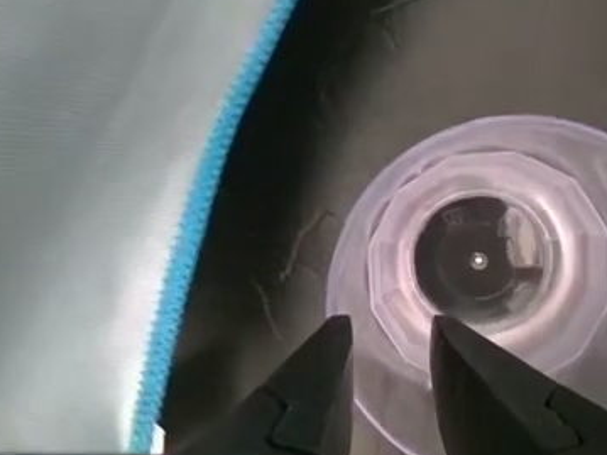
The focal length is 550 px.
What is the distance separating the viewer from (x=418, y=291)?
0.18 meters

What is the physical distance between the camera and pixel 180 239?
0.411ft

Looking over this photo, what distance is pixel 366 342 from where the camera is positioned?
0.19m

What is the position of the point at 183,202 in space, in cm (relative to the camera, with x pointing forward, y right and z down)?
(12.4, -2.6, -0.5)

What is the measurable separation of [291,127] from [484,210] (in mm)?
73

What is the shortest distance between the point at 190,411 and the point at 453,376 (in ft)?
0.48

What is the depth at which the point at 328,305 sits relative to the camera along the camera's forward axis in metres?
0.19

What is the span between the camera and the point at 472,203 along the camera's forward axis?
0.18 meters

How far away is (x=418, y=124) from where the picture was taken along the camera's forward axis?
18.5 centimetres

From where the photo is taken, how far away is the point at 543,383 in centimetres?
7.2

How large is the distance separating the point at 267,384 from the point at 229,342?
13.3cm

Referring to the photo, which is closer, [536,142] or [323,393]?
[323,393]

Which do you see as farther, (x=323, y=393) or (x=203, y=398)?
(x=203, y=398)

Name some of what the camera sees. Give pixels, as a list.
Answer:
- tiny clear glass cup (518,278)

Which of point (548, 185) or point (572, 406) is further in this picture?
point (548, 185)

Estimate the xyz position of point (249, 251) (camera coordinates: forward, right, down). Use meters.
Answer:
(0.201, -0.019, 0.009)

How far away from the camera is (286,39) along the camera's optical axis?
0.20 m
